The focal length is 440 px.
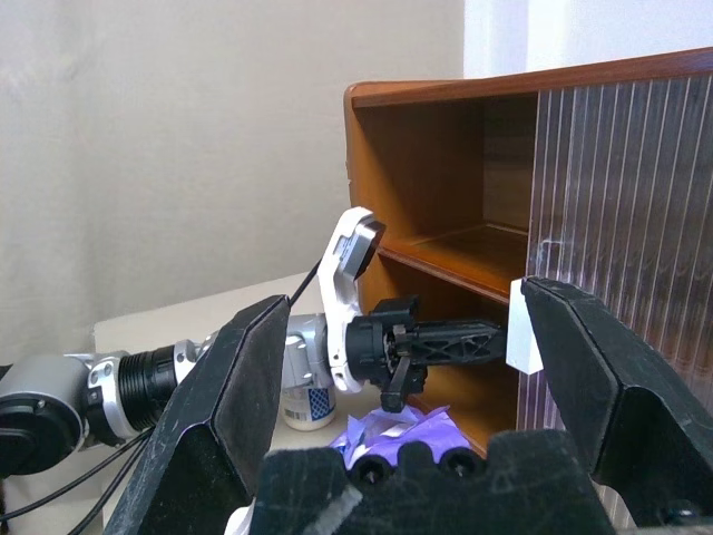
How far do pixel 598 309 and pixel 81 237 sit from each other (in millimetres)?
707

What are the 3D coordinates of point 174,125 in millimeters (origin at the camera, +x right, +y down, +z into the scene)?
(-265, -212, 649)

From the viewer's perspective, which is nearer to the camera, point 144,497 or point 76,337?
point 144,497

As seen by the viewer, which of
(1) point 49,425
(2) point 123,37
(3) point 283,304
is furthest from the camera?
(2) point 123,37

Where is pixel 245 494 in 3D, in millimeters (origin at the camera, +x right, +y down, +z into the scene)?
(-18, 39, 74)

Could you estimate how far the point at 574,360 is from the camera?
80 mm

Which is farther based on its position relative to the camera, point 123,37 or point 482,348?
point 123,37

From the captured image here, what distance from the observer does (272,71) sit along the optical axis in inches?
27.07

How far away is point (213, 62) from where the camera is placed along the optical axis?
646 millimetres

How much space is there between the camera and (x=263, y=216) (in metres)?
0.754

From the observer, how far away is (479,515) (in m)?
0.054

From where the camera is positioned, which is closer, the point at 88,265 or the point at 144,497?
the point at 144,497

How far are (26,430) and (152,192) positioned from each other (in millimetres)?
469

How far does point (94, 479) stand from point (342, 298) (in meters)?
0.209

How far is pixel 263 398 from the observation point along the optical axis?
8.7cm

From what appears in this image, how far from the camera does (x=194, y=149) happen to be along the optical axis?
0.673 meters

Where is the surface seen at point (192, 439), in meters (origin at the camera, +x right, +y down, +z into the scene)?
(-0.024, 0.026, 0.065)

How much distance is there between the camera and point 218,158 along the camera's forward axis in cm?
69.3

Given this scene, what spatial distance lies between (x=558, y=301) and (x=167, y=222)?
689 mm

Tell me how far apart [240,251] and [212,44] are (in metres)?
0.323

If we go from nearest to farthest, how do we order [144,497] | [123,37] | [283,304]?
[144,497]
[283,304]
[123,37]

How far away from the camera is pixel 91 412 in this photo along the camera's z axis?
0.286 meters
